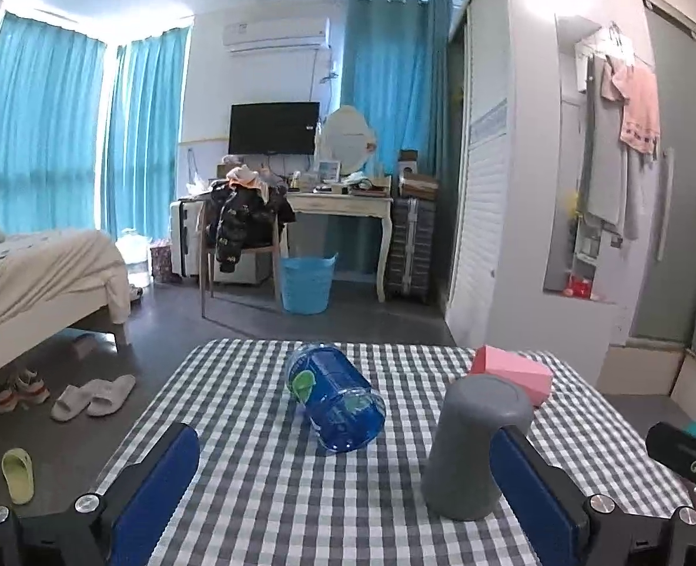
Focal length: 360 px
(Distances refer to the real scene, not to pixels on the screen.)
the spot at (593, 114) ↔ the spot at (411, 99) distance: 177.9cm.
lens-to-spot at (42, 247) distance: 104.3cm.
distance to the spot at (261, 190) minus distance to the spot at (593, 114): 76.2cm.
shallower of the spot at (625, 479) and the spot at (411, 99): The spot at (625, 479).
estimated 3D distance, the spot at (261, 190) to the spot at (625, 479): 184.1cm.
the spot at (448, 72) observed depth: 241.2cm.
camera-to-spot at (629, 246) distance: 117.0cm.
